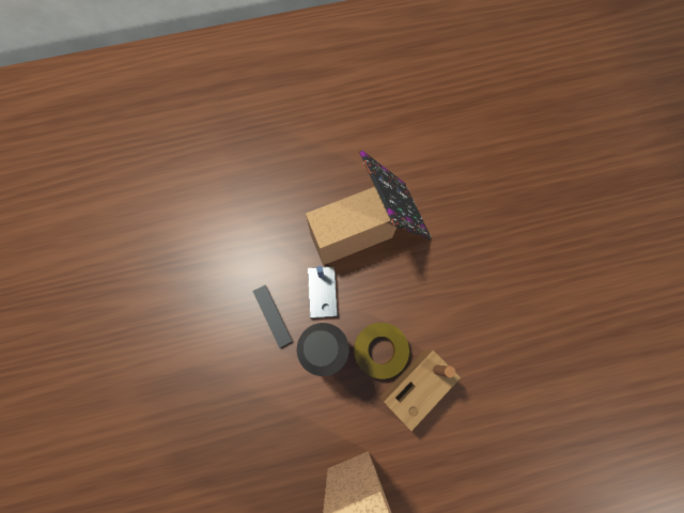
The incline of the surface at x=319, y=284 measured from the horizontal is 0°.
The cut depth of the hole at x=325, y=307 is 0.9 cm.
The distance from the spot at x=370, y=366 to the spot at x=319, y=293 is 10.6 cm.
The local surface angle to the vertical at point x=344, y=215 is 90°.
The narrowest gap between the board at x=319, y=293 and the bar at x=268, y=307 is 3.2 cm.
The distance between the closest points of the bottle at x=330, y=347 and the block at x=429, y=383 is 5.8 cm.
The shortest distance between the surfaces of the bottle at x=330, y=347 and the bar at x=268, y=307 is 1.7 cm.
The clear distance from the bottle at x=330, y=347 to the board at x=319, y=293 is 1.4 cm.
